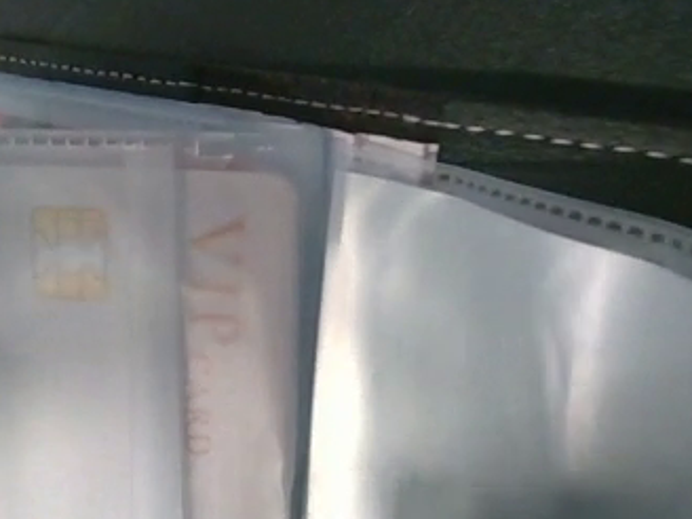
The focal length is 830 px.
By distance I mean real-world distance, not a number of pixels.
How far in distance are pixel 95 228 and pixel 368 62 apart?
0.123 ft

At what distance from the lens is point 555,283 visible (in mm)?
77

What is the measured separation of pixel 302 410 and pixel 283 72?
43 mm

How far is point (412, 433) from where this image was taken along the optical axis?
0.091 meters

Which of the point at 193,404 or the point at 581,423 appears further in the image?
the point at 193,404

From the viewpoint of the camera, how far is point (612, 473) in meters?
0.076

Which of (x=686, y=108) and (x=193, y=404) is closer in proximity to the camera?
(x=686, y=108)

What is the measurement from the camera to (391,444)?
0.307 ft

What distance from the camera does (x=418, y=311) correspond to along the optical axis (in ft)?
0.293

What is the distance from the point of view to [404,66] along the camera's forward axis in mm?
96

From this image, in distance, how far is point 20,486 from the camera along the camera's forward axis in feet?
0.336

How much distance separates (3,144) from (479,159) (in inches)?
2.12

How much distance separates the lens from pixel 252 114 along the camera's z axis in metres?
0.109

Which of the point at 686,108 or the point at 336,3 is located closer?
the point at 686,108

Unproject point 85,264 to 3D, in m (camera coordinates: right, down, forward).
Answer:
(-0.031, 0.001, 0.097)

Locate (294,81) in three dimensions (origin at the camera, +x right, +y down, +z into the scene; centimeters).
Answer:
(-0.7, -2.2, 10.5)

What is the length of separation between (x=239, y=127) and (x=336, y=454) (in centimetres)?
4.1

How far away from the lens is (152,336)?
3.91 inches

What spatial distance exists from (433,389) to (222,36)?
56 millimetres

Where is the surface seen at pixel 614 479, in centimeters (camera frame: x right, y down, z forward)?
(2.5, 2.1, 7.6)
